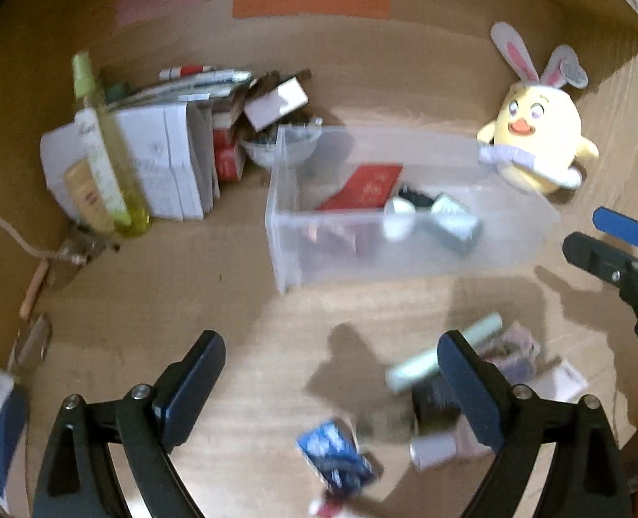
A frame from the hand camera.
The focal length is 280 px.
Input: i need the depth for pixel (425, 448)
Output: 4.9 inches
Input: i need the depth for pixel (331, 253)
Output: 8.0 inches
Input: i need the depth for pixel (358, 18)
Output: 10.5 inches
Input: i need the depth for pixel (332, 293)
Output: 9.0 inches
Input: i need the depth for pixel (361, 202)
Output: 10.3 inches
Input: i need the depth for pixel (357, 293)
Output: 9.0 inches
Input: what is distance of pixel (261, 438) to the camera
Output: 5.8 inches
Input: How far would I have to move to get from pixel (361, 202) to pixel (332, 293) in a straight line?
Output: 3.7 inches
